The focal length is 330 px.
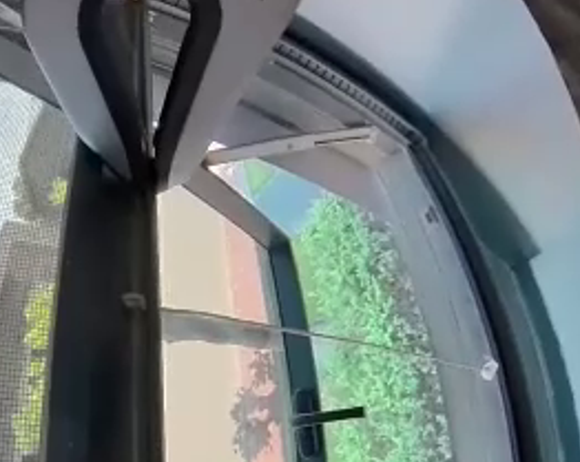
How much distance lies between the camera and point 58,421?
7.0 cm

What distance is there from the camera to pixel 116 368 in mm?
90

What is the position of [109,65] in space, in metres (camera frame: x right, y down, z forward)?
(-0.056, -0.062, 0.107)

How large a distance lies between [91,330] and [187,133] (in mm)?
82

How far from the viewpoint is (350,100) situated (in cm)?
54.8

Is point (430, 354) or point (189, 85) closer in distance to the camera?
point (189, 85)

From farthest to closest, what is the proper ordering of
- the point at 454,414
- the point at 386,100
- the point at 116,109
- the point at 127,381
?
1. the point at 386,100
2. the point at 454,414
3. the point at 116,109
4. the point at 127,381

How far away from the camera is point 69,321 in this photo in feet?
0.291

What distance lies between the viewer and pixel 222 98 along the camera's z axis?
12.7 centimetres

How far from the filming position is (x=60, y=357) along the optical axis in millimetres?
81

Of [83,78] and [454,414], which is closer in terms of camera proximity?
[83,78]

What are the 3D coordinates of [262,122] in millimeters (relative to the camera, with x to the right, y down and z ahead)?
(-38, -174, 569)

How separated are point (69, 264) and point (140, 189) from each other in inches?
1.81

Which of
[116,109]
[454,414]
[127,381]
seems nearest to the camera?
[127,381]

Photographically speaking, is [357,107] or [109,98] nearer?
[109,98]

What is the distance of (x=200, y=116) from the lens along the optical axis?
0.418 ft

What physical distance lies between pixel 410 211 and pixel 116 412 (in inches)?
24.20

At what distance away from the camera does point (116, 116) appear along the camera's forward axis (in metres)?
0.113

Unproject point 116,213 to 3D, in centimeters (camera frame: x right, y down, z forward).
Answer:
(-6.4, -1.0, 11.9)

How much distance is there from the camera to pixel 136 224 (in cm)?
12.2

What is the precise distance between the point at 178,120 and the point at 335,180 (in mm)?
577

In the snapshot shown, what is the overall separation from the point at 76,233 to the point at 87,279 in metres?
0.019

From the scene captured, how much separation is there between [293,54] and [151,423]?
1.615 feet
